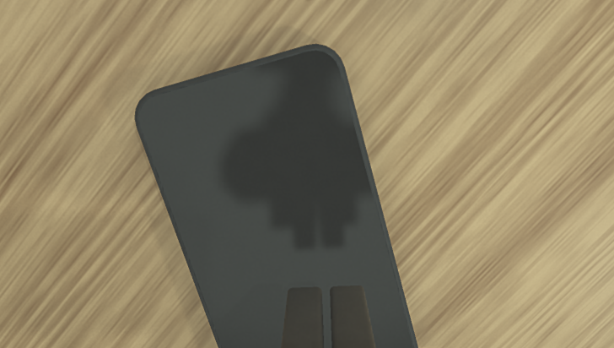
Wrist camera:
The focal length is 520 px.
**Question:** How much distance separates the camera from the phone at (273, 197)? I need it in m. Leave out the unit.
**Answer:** 0.174

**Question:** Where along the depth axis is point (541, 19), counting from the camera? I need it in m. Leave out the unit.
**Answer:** 0.169

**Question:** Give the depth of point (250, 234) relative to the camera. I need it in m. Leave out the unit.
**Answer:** 0.177

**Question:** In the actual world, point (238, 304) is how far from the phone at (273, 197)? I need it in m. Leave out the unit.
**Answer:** 0.042

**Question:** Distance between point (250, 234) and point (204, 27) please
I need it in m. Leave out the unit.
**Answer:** 0.070

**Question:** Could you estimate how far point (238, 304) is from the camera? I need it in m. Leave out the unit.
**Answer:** 0.183

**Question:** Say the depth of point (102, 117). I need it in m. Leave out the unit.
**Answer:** 0.175

